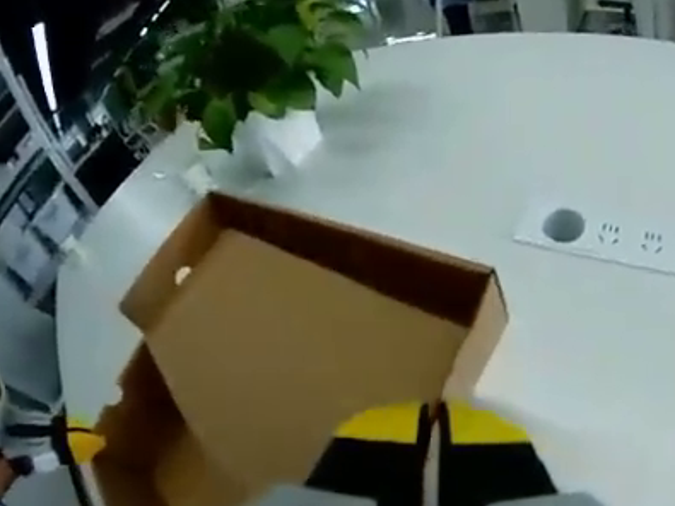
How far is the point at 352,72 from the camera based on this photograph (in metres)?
0.462

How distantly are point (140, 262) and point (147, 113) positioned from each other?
0.310 m

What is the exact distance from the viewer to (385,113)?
0.592 m

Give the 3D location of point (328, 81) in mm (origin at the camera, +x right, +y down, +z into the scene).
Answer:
(-24, -259, 509)

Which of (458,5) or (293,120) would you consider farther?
(458,5)

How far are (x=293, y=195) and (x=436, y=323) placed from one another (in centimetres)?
40.2

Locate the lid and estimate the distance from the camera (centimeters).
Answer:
(316, 342), 20.1 centimeters

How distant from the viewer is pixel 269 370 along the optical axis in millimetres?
206

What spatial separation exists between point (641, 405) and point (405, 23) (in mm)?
5120

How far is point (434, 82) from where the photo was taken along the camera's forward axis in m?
0.603

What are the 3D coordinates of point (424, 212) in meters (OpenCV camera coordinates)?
(0.095, -0.044, 0.383)

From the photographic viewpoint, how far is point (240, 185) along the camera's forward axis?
2.151ft

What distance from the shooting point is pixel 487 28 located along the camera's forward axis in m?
2.981

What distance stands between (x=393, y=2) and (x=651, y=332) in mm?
6068

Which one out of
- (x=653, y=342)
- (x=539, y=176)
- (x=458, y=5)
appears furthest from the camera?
(x=458, y=5)

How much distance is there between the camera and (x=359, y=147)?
545 millimetres

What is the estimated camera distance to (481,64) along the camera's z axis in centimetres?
58.8

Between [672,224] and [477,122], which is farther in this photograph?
[477,122]
